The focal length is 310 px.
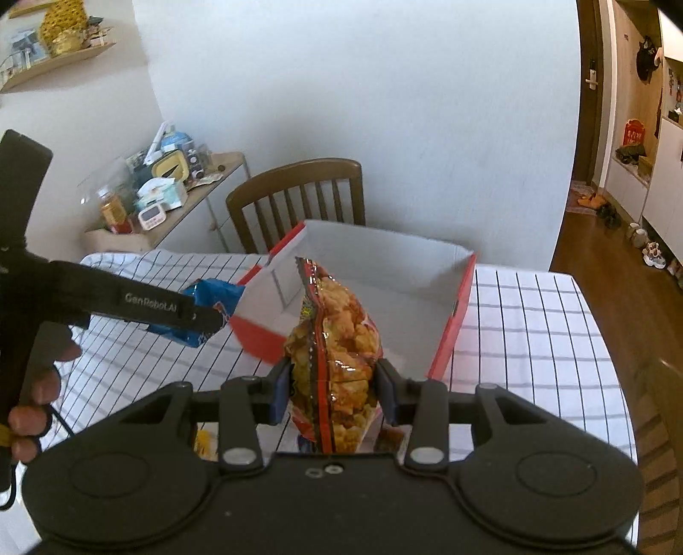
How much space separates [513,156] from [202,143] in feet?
3.973

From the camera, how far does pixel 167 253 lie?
2.337 feet

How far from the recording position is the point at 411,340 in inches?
16.93

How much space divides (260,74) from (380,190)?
0.630 meters

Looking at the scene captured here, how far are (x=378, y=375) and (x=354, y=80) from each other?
3.455ft

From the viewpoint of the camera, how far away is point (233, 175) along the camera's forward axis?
1086mm

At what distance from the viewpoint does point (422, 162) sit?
1035 millimetres

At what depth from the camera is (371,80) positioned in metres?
0.872

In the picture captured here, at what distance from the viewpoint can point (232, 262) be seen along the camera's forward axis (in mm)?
644

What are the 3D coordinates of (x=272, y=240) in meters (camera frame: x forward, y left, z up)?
(1.088, 0.216, 0.174)

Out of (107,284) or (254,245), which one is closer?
(107,284)

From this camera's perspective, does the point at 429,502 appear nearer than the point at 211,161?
Yes

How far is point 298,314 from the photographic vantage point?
0.506 m

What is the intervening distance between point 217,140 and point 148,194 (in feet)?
1.426

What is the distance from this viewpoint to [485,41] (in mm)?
673

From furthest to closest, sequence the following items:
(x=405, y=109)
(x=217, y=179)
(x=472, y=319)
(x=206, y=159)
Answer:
(x=206, y=159) > (x=217, y=179) > (x=405, y=109) > (x=472, y=319)

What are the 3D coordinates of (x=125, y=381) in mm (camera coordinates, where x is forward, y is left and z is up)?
(446, 360, -155)

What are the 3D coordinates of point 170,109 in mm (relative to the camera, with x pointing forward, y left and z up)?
(1041, 685, 757)

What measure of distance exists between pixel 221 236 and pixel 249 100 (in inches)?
20.47

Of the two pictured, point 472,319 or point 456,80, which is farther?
point 456,80

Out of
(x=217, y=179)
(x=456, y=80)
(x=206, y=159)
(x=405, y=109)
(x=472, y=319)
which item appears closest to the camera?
(x=472, y=319)

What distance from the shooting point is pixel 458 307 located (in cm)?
34.5

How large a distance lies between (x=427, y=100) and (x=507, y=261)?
0.752m
